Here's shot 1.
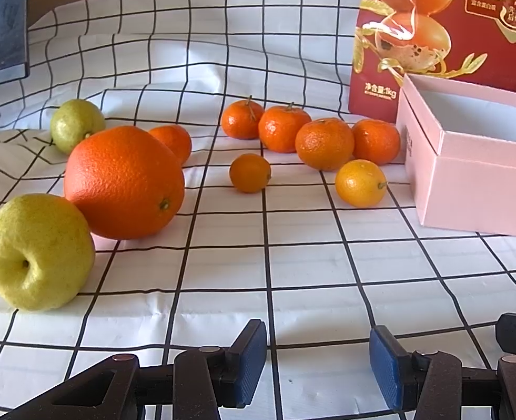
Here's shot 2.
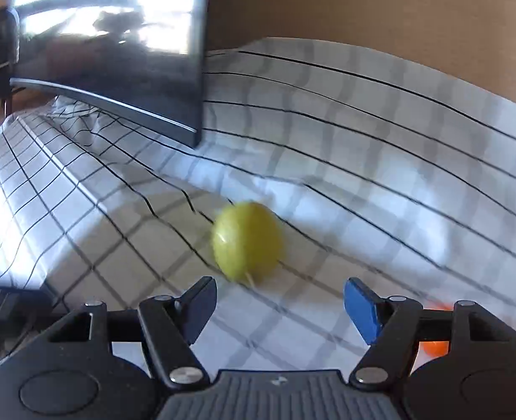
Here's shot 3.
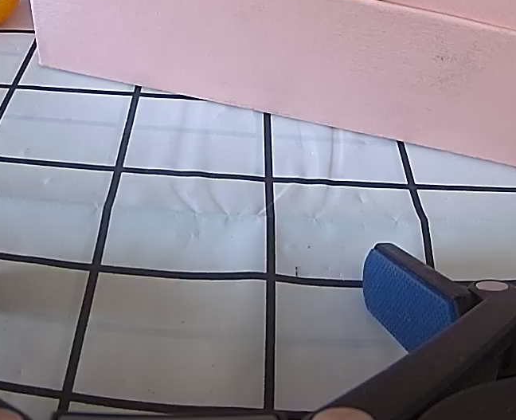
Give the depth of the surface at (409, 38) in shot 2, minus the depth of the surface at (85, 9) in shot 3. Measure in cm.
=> 3.7 centimeters.
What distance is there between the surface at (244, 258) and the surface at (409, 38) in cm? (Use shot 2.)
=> Around 23.8 centimeters.
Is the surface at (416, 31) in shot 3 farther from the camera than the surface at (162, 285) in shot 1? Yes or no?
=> No.
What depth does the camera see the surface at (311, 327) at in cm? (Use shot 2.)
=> Around 22.3 centimeters.
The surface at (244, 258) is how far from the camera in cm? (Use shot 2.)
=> Around 22.6 centimeters.
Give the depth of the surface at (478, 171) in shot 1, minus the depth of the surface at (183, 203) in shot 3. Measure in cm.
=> 3.9 centimeters.
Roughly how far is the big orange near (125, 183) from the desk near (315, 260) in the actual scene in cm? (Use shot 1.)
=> Around 11.5 centimeters.
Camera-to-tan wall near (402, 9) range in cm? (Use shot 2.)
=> Around 21.6 centimeters.
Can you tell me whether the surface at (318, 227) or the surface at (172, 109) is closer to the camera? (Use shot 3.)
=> The surface at (318, 227).
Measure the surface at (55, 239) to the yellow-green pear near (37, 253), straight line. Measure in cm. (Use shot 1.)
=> Around 1.1 centimeters.
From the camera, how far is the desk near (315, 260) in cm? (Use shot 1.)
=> Around 22.0 centimeters.
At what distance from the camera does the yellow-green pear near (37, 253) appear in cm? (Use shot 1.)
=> Around 16.1 centimeters.
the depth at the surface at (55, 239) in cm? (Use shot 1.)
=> Around 16.9 centimeters.
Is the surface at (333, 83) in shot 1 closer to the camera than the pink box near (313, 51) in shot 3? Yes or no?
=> No.
